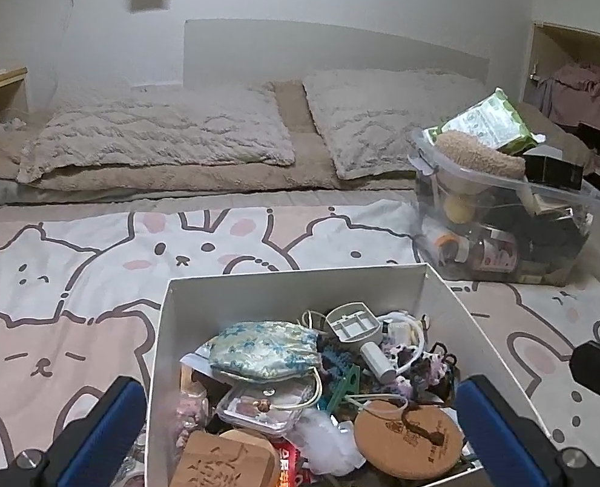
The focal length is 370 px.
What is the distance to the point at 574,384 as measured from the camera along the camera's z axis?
0.40m

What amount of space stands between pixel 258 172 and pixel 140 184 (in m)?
0.27

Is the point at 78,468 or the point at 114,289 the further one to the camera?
the point at 114,289

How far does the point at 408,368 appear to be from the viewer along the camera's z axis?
0.35 metres

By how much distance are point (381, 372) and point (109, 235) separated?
21.60 inches

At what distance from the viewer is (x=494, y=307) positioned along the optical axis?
55.2cm

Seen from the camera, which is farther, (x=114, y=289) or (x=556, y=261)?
(x=556, y=261)

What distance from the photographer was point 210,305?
0.41 m

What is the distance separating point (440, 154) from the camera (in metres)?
0.56

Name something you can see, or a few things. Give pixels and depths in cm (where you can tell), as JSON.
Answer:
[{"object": "clear plastic bin", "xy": [501, 221]}, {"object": "white open box", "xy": [290, 275], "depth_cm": 40.8}, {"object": "carved wooden block", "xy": [223, 472], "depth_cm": 24.3}, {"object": "floral pouch", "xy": [265, 355], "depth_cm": 32.4}, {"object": "round cork coaster", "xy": [407, 437], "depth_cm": 26.7}]

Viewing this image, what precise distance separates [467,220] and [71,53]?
4.054 ft

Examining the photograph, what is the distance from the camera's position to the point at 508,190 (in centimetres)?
53.2

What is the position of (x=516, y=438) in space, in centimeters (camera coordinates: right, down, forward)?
(5.3, 4.6, 7.0)

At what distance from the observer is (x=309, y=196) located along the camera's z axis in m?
0.86

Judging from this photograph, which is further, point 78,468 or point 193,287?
point 193,287

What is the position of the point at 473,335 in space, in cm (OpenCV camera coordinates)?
(18.0, 9.2, 34.5)

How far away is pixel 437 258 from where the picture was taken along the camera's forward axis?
2.047ft

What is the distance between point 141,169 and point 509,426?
0.83 metres
